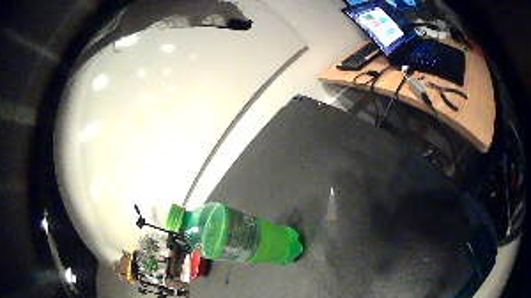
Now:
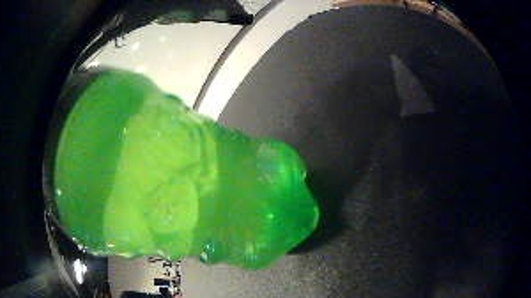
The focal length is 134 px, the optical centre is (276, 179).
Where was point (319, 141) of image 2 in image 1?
[301, 222]
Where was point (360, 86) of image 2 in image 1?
[317, 200]
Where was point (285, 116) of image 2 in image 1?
[288, 205]
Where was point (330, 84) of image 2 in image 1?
[307, 194]
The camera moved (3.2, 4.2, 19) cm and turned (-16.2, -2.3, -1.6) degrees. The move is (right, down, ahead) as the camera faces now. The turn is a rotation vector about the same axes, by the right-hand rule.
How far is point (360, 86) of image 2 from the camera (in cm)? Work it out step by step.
In image 1: (317, 200)
Lens distortion: too large to triangulate
Estimated depth ≈ 7.9 cm
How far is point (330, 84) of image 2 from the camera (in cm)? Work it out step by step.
In image 1: (307, 194)
Lens distortion: too large to triangulate
Estimated depth ≈ 10.4 cm
